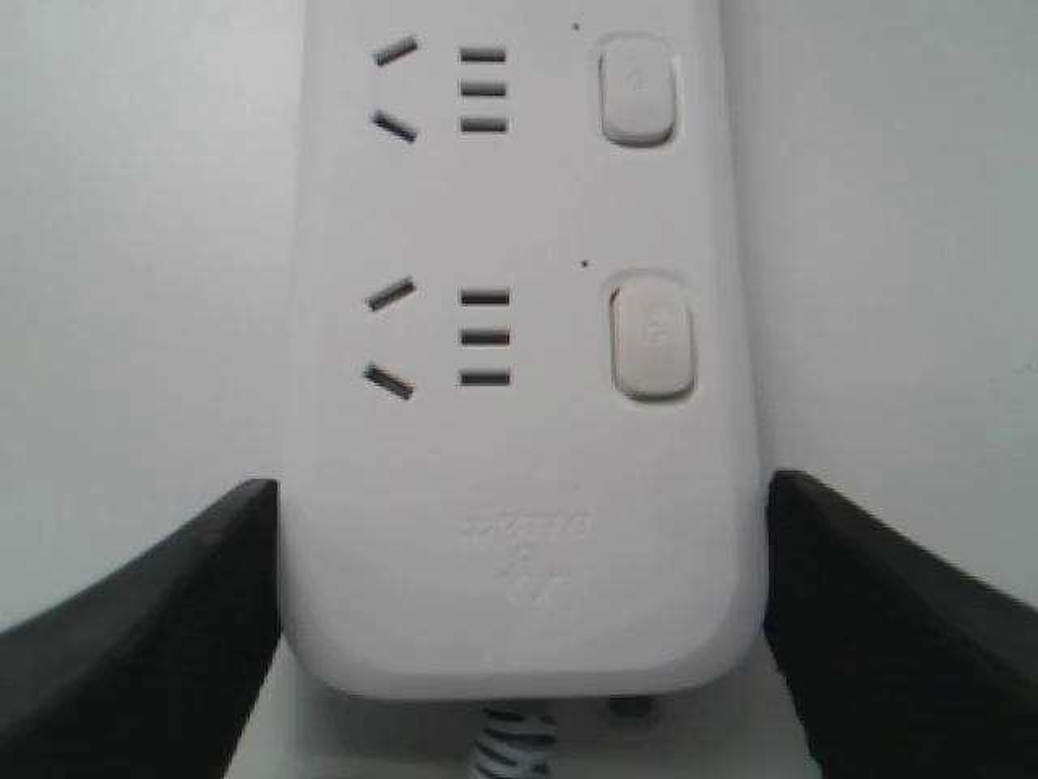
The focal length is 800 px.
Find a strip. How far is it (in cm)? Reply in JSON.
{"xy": [519, 486], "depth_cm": 10.3}
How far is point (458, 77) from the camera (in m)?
0.116
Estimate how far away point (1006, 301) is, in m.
0.154
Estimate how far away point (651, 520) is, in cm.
10.3
